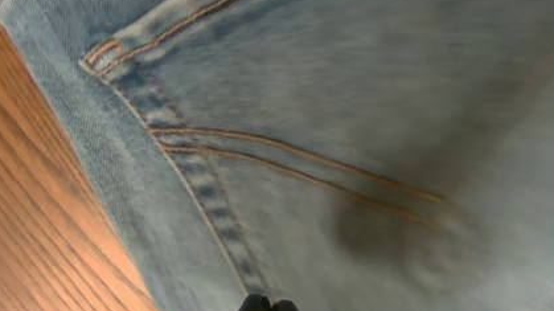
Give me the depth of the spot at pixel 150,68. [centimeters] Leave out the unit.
13.5

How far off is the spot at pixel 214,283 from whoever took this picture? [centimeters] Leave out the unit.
16.0

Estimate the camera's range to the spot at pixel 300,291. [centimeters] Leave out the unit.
14.9

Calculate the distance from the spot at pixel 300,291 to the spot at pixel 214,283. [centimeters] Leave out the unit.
3.3

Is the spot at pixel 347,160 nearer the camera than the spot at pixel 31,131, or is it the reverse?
spot at pixel 347,160

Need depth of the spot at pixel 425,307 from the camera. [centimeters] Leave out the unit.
14.2

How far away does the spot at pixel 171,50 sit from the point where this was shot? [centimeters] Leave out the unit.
13.2

